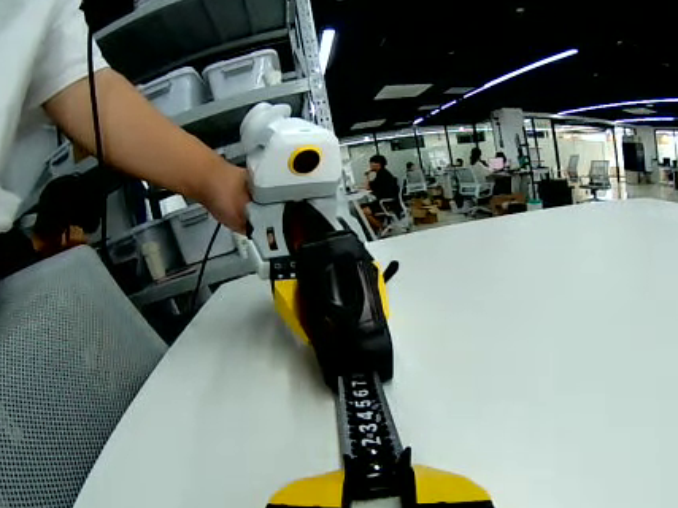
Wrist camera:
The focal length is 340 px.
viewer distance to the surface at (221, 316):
40.1 cm
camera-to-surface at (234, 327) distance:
34.4 cm
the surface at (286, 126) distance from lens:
24.2 cm
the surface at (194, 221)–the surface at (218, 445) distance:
126.7 cm
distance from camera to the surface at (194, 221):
128.5 cm
